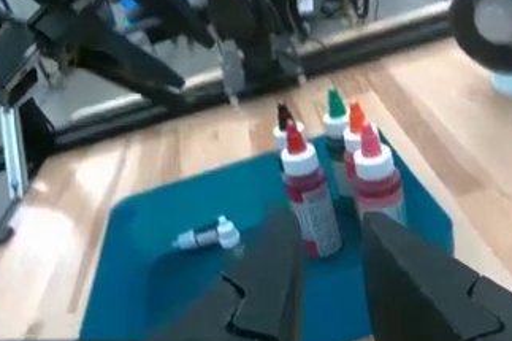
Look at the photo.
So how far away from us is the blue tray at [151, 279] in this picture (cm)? Maybe 47.0 cm.
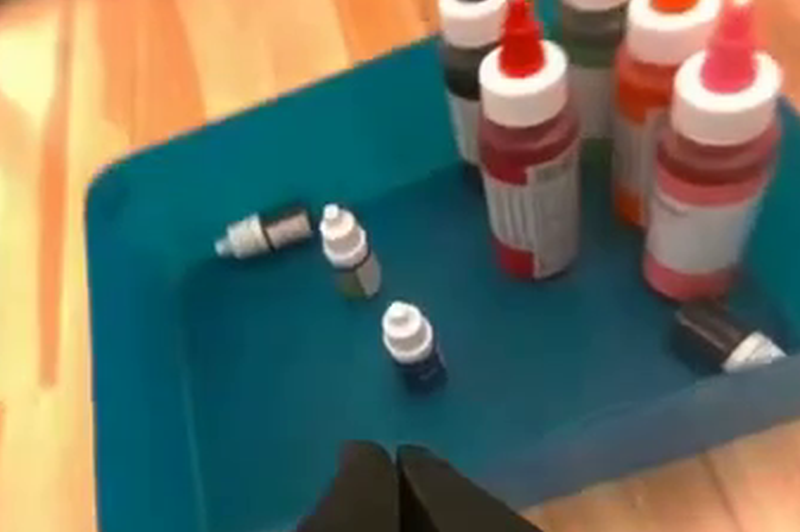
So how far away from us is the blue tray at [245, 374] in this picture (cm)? Maybe 34.0 cm.
